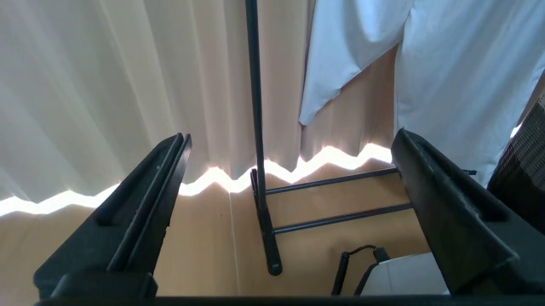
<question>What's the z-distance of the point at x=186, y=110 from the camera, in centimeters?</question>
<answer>around 82.3cm</answer>
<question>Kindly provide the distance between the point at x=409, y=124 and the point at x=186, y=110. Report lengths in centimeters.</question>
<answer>around 61.9cm</answer>
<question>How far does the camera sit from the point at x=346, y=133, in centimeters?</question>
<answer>around 101.1cm</answer>
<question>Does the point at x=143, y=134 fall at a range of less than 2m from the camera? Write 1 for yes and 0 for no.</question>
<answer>1</answer>
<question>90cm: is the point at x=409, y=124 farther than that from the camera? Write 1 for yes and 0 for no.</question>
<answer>0</answer>
